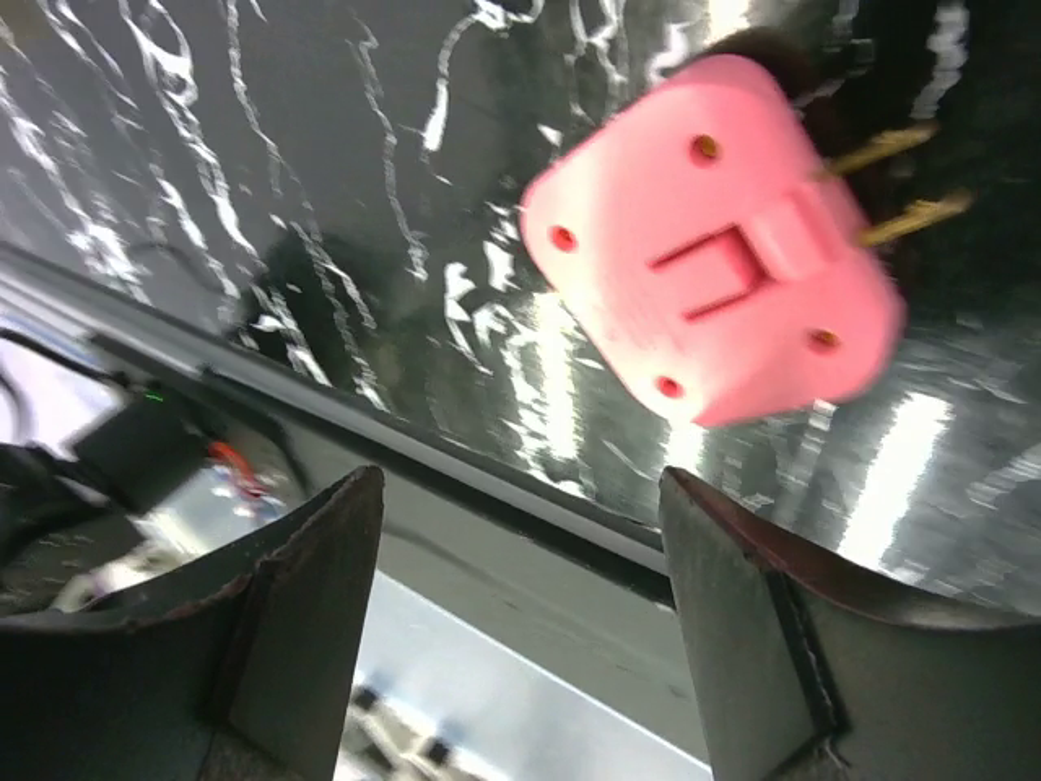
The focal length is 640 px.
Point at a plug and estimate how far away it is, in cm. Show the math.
Location: (716, 269)
Edges: (616, 115), (811, 403)
Span in pixels = √((811 − 616)² + (403 − 115)²) = 348 px
Real span ≈ 6.5 cm
Depth = focal length × real span / span in pixels = 640 × 6.5 / 348 = 12.0 cm
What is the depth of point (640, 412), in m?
0.176
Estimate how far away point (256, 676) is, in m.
0.080
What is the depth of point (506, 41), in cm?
12.8
